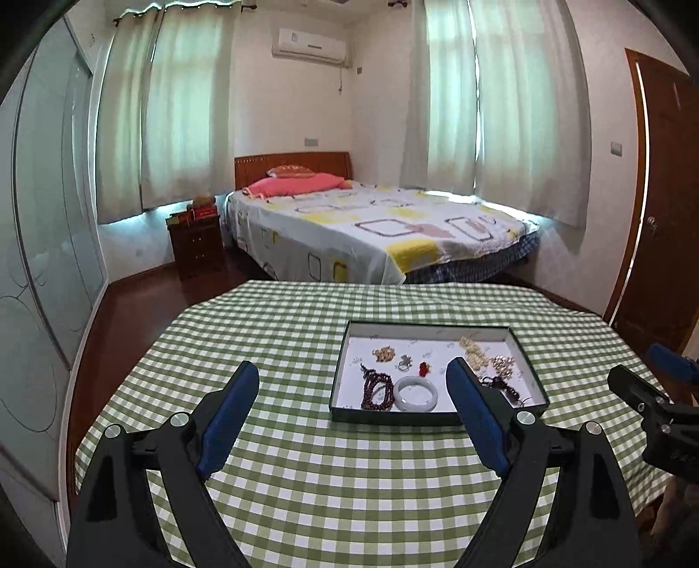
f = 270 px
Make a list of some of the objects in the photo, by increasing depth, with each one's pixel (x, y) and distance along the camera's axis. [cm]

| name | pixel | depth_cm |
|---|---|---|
| bed | [297, 486] | 24.9 |
| white jade bangle | [405, 406] | 35.1 |
| dark red bead bracelet | [372, 378] | 40.9 |
| gold brooch | [384, 354] | 46.1 |
| jewelry tray | [398, 350] | 47.6 |
| bed | [361, 233] | 90.7 |
| wooden nightstand | [197, 245] | 192.0 |
| pink pillow | [265, 188] | 206.1 |

